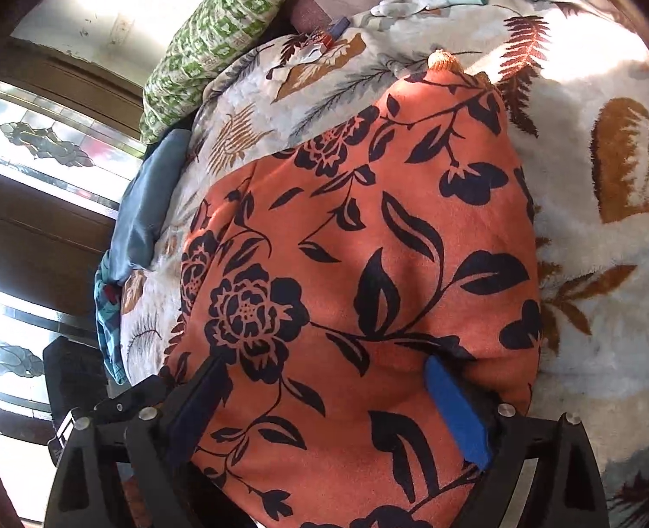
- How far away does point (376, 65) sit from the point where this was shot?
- around 23.1 centimetres
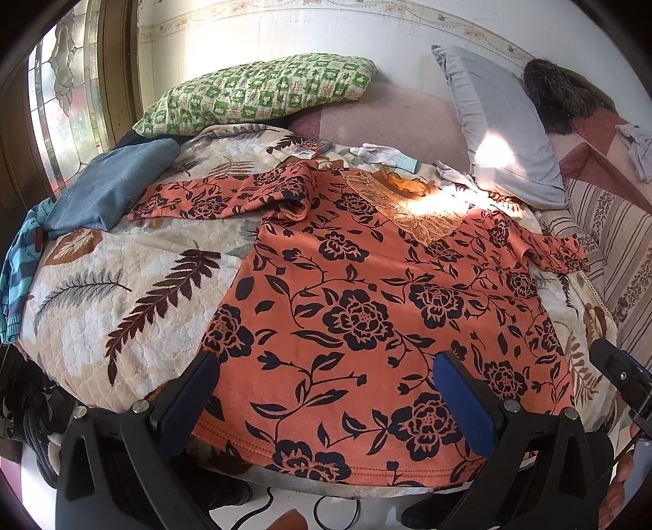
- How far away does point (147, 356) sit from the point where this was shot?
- around 21.0 centimetres
